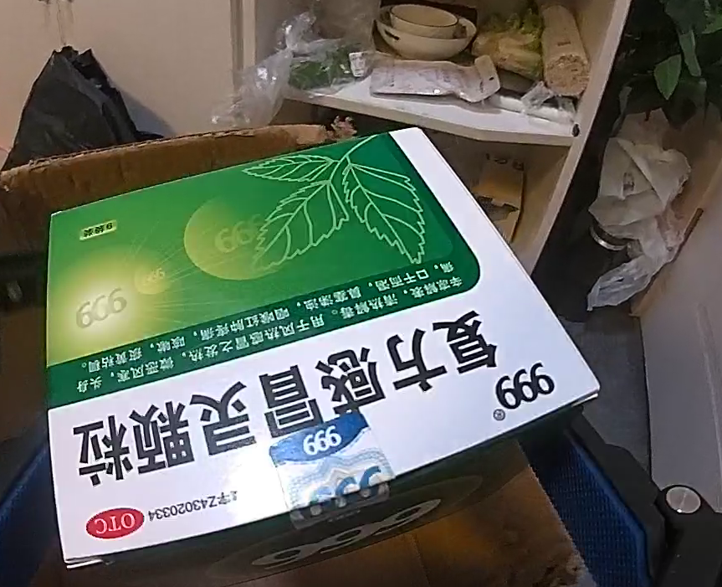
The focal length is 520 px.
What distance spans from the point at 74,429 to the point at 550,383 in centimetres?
8.1

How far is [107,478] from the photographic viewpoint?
72 millimetres

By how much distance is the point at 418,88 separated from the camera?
0.709 m

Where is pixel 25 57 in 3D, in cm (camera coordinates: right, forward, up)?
(-60.8, 72.5, 41.9)

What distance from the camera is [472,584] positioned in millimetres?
218

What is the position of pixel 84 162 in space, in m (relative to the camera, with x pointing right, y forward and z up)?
(-0.161, 0.263, 0.074)

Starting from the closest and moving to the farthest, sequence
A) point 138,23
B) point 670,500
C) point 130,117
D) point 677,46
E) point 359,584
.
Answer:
1. point 670,500
2. point 359,584
3. point 677,46
4. point 138,23
5. point 130,117

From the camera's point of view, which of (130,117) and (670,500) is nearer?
(670,500)

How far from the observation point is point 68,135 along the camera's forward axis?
67.1cm

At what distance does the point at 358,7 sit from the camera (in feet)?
2.289

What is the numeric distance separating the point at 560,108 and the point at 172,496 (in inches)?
30.07

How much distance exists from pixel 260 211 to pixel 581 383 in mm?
70

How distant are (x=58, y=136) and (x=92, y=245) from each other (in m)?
0.747

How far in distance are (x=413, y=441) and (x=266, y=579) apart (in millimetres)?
237

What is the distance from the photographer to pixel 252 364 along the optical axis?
0.277 feet

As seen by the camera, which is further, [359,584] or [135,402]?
[359,584]

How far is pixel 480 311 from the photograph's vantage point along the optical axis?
0.300 feet

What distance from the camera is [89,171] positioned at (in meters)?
0.269

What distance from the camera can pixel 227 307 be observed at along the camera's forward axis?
90 millimetres

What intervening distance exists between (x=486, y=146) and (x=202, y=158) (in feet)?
3.017

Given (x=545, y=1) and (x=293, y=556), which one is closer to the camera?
(x=293, y=556)

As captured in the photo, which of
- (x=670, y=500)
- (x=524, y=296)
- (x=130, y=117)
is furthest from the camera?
(x=130, y=117)

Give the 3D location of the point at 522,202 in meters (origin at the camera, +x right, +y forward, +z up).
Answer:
(0.336, 1.024, 0.182)
